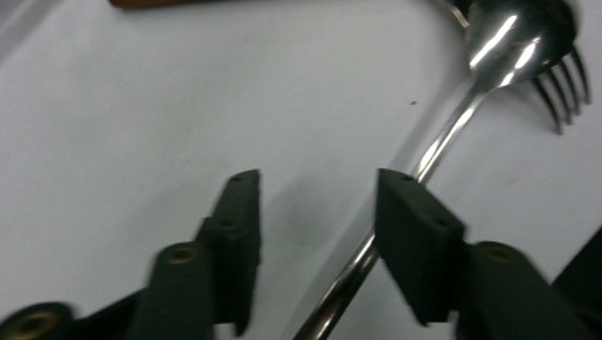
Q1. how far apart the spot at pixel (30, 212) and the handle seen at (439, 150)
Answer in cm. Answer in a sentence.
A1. The distance from the spot at pixel (30, 212) to the handle seen at (439, 150) is 15.8 cm.

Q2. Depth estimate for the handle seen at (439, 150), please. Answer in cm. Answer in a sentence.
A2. Along the camera's viewing axis, the handle seen at (439, 150) is 13.3 cm out.

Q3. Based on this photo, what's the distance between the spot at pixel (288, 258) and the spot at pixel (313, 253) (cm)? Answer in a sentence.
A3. The spot at pixel (288, 258) and the spot at pixel (313, 253) are 1.0 cm apart.

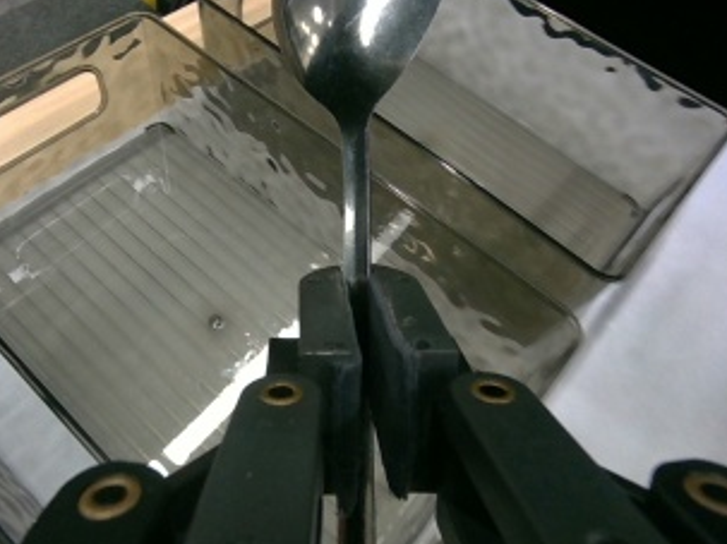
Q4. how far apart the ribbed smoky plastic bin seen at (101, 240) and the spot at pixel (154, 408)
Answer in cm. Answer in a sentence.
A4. The distance from the ribbed smoky plastic bin seen at (101, 240) to the spot at pixel (154, 408) is 10.0 cm.

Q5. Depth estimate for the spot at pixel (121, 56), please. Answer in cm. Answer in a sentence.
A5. Along the camera's viewing axis, the spot at pixel (121, 56) is 26.9 cm out.

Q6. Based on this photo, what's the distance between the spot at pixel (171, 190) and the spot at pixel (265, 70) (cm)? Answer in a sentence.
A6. The spot at pixel (171, 190) and the spot at pixel (265, 70) are 8.7 cm apart.

